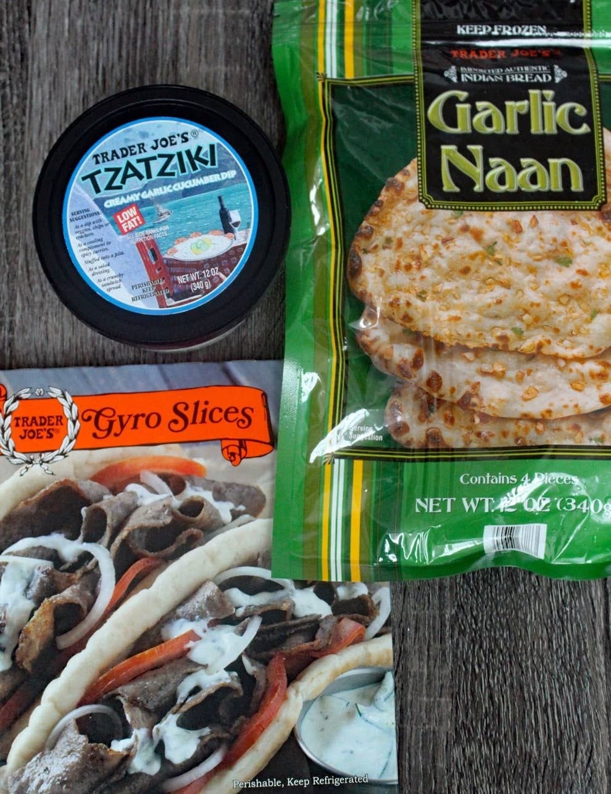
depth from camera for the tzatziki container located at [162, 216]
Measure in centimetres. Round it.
Around 45 centimetres.
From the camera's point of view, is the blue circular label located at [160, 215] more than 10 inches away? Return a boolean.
true
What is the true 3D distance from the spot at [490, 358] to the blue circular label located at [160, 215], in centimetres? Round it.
It comes to 16 centimetres.
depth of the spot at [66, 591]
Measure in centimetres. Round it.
Roughly 45 centimetres.
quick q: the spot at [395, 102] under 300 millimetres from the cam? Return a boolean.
false
